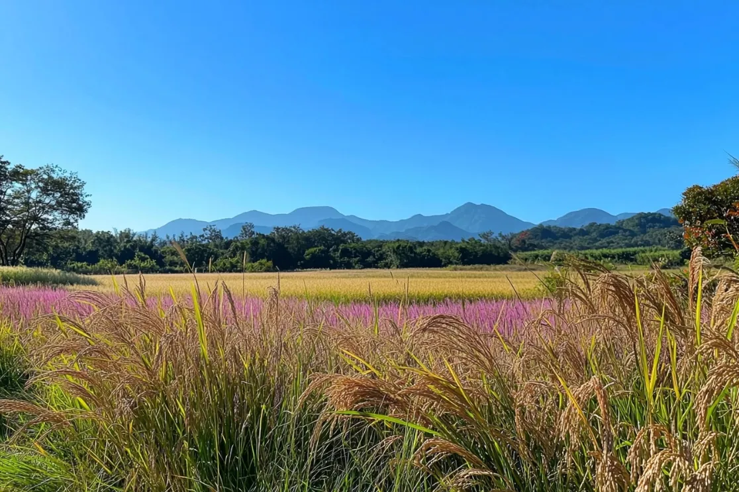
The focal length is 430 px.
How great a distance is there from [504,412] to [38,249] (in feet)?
155

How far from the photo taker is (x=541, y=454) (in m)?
1.50

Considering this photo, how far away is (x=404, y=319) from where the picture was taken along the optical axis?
287 cm

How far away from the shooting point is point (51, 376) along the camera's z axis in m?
2.16

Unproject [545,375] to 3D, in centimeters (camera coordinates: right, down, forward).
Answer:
(83, 61, 201)

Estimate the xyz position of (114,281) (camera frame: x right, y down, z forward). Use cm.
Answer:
(-172, 24, 286)

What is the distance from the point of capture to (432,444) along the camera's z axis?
1.32m

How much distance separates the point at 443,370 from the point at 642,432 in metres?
0.89

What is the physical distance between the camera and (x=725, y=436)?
1334 millimetres

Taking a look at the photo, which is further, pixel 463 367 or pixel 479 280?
pixel 479 280

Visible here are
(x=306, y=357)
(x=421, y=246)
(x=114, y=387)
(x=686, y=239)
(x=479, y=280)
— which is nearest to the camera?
(x=114, y=387)

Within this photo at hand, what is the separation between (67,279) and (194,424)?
1984 centimetres

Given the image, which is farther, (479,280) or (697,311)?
(479,280)

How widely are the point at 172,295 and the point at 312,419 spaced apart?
1.16 m

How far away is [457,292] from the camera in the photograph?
377 inches

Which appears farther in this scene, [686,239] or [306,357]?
[686,239]

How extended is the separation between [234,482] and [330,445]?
0.48 meters

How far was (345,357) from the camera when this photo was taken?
82.7 inches

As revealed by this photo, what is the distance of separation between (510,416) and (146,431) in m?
1.59

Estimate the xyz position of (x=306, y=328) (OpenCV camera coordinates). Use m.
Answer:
(-0.39, 0.51, 2.63)

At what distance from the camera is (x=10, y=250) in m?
37.1

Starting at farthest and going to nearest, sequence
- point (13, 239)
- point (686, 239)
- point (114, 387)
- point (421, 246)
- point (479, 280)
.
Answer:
point (421, 246) > point (13, 239) > point (479, 280) > point (686, 239) > point (114, 387)

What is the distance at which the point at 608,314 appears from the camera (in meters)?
1.75
